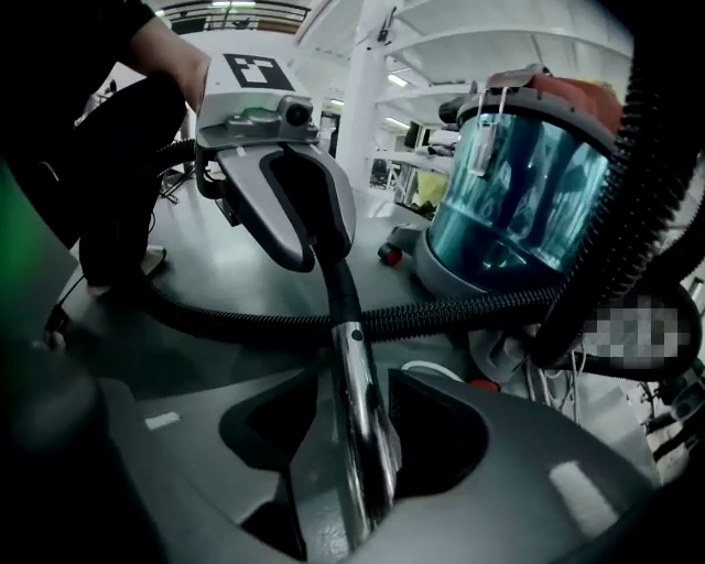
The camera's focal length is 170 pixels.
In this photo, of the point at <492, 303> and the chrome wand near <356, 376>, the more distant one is the point at <492, 303>.
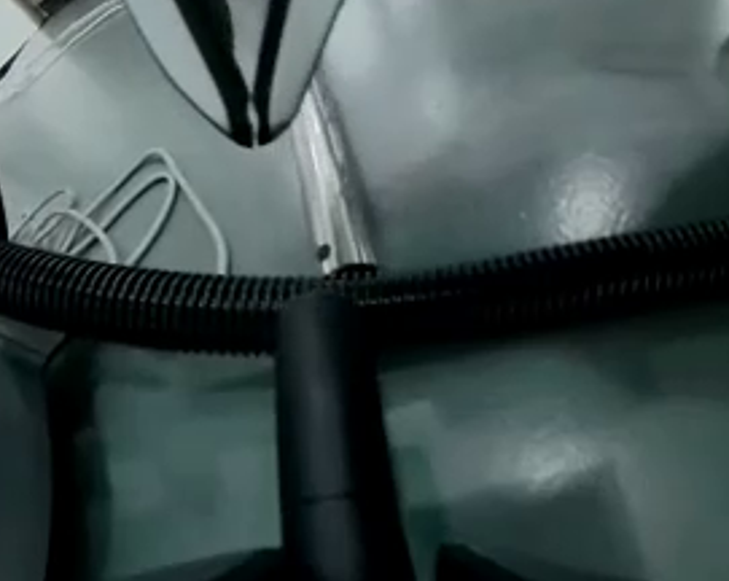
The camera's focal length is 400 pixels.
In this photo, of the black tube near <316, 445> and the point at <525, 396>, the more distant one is the point at <525, 396>.
